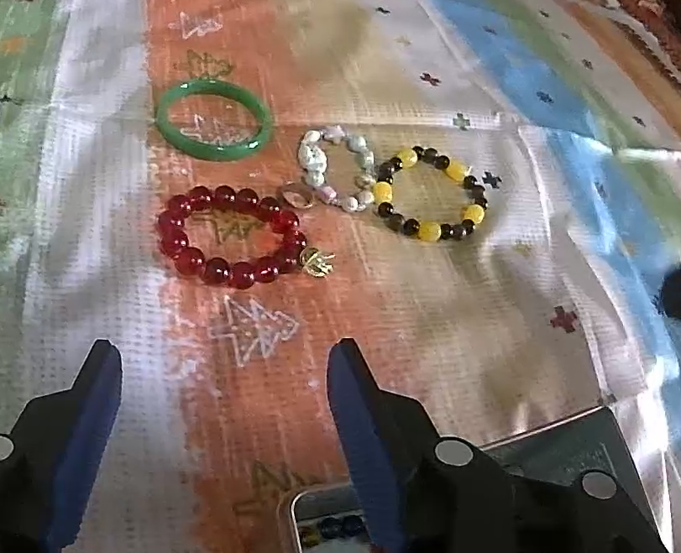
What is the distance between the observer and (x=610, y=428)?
0.187 meters

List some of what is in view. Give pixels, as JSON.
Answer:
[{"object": "yellow-and-dark bead bracelet", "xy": [431, 196]}]

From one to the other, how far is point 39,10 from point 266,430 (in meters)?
0.362

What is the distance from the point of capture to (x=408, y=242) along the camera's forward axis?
30.6 centimetres

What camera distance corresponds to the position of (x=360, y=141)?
334 mm

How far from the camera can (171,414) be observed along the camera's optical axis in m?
0.202

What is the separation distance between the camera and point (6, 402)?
0.564 feet

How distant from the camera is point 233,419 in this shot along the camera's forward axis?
212 mm

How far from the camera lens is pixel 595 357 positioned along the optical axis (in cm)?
29.2

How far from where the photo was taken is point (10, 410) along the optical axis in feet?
0.561

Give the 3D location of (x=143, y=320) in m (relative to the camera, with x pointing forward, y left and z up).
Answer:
(0.219, 0.087, -0.021)

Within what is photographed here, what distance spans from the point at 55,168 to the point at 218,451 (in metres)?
0.176

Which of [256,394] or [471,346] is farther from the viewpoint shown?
[471,346]

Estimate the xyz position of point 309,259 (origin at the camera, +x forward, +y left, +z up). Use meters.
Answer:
(0.272, 0.016, 0.009)

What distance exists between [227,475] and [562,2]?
2.925ft

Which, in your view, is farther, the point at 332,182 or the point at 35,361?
the point at 332,182

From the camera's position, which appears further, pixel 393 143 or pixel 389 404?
pixel 393 143

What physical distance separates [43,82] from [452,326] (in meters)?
0.295
